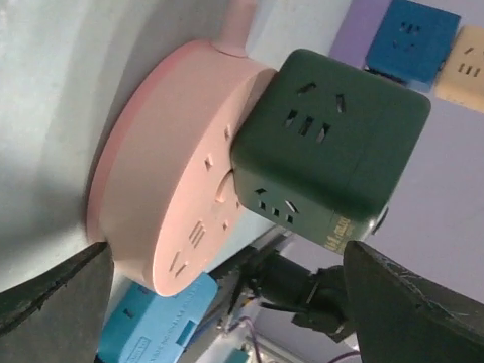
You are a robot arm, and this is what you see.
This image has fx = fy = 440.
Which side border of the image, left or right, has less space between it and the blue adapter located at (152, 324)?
Left
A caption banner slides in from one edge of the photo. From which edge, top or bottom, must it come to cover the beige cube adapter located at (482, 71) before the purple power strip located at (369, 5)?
Bottom
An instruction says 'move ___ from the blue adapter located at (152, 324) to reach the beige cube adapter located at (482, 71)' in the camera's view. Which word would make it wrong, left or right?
Left
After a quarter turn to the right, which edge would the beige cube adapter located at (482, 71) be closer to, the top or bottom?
Bottom
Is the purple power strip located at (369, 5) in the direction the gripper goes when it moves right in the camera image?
Yes
